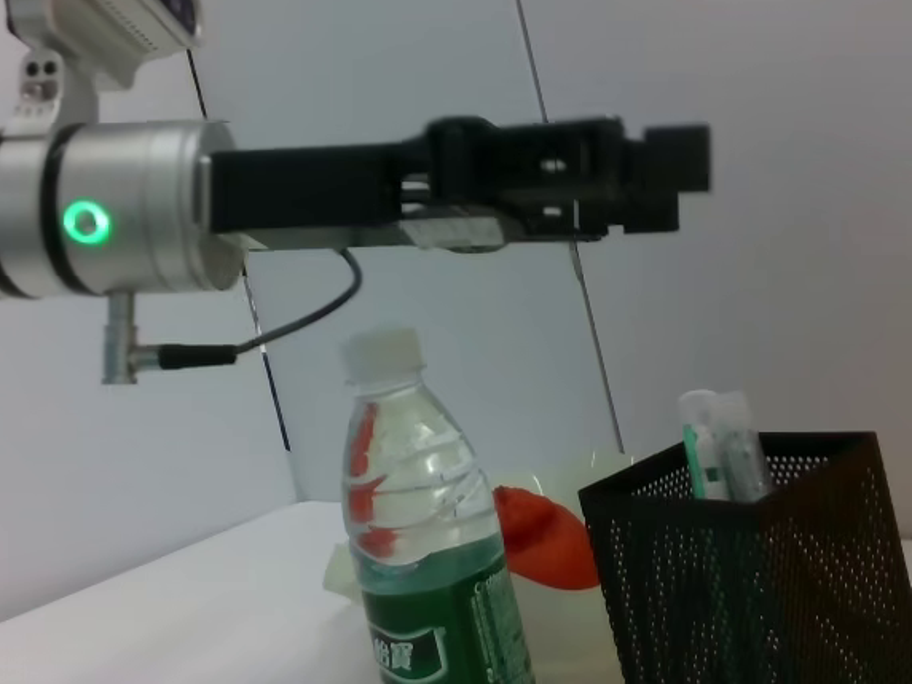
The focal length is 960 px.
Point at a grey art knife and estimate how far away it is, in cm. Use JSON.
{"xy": [740, 455], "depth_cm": 34.7}
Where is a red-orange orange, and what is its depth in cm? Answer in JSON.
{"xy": [546, 541], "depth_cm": 48.2}
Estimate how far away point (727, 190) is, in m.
0.55
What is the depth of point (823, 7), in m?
0.49
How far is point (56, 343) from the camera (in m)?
0.82
